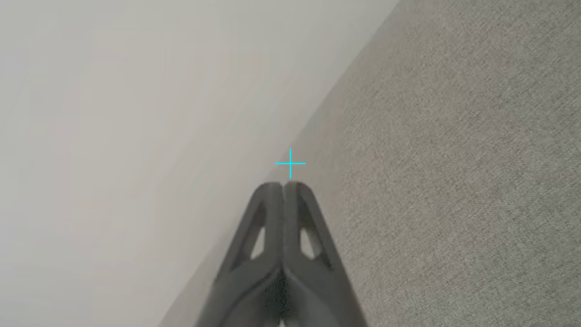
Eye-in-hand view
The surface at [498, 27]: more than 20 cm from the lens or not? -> yep
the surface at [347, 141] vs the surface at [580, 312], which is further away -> The surface at [347, 141], I'd say.
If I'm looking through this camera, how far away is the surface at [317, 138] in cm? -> About 40.4 cm from the camera.
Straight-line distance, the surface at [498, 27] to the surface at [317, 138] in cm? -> 18.4 cm or so.
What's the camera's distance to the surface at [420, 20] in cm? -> Maybe 32.6 cm.
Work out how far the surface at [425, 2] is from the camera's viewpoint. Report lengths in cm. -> Estimated at 32.9 cm.
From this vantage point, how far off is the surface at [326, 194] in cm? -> Around 35.2 cm.
